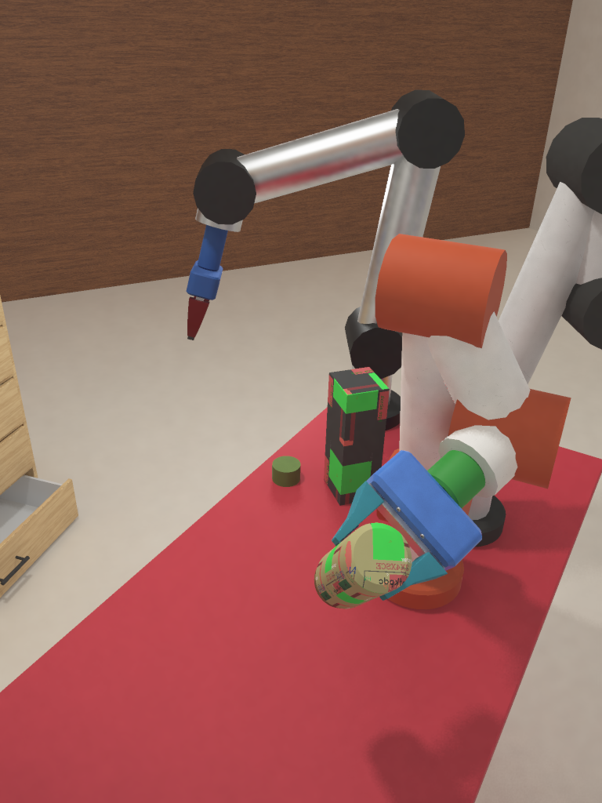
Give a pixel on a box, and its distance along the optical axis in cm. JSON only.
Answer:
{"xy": [353, 430], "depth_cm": 108.6}

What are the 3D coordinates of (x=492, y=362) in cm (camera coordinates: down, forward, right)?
(-3.9, 69.9, 19.4)

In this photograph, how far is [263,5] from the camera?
350.6 centimetres

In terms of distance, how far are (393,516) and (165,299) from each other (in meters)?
3.182

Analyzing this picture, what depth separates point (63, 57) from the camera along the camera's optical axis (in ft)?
10.548

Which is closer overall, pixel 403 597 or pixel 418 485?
pixel 418 485

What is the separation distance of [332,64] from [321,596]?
372.5cm

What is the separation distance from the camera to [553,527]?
112.1 cm

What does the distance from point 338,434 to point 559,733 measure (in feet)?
3.149

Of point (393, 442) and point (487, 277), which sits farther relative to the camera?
point (393, 442)

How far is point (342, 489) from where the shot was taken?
1.139 meters

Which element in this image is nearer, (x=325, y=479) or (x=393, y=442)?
(x=325, y=479)

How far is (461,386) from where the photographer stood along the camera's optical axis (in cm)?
71.5

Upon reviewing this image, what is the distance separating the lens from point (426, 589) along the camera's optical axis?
3.110ft

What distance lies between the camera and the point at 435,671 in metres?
0.873

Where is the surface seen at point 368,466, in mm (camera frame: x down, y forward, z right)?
(106, 1132, 110)

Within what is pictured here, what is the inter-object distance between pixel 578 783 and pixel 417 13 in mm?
3865

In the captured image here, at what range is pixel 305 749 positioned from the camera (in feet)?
2.555

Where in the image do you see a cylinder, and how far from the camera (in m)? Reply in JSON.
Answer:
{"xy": [286, 471], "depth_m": 1.183}
